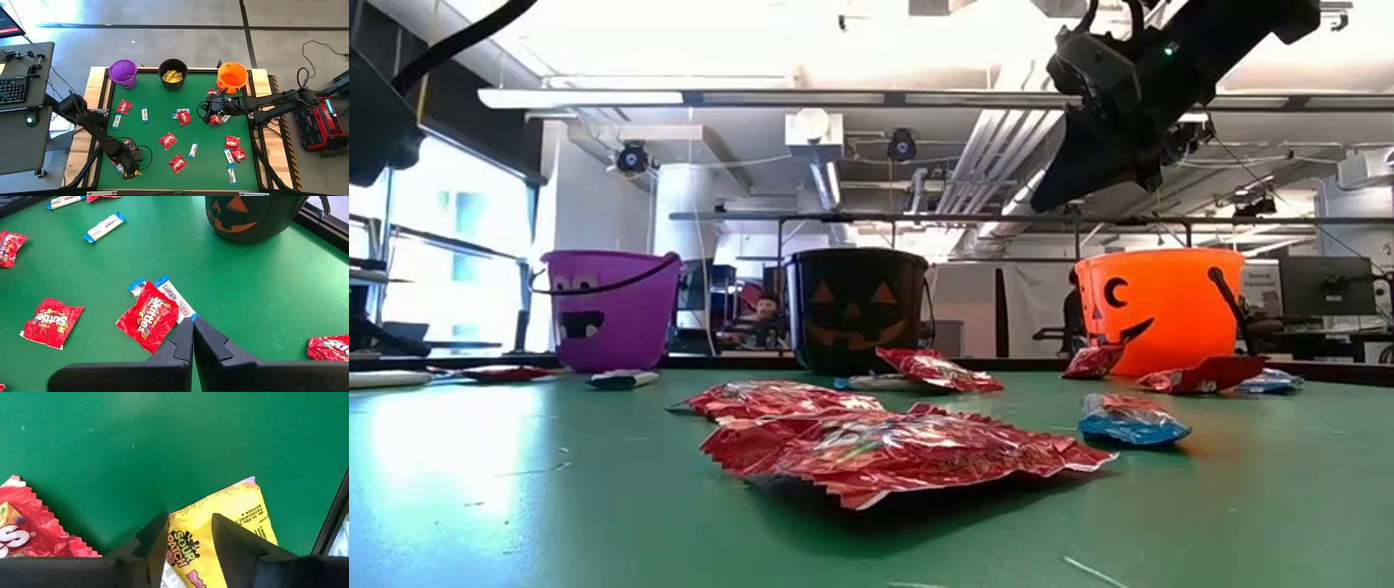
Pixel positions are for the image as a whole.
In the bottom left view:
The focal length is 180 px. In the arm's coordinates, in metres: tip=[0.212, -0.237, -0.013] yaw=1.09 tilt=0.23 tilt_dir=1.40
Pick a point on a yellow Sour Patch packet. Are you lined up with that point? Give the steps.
Yellow Sour Patch packet: at (205, 527)
Spot straight below the gripper: (191, 522)
Offset right in the image ≈ 0.009 m
Offset up in the image ≈ -0.003 m
Image right, in the arm's axes = (cos(yaw), sin(yaw)) = (cos(1.09), sin(1.09)) = (0.462, 0.887)
Image up, in the arm's axes = (-sin(yaw), cos(yaw)) = (-0.887, 0.462)
Move = offset right × image right + offset up × image up = 0.009 × (0.462, 0.887) + (-0.003) × (-0.887, 0.462) = (0.007, 0.007) m
New position = tip + move = (0.212, -0.237) + (0.007, 0.007) = (0.219, -0.230) m
Distance to move = √(0.007² + 0.007²) = 0.010 m
Lined up (within 0.02 m)? 0.010 < 0.02, so yes
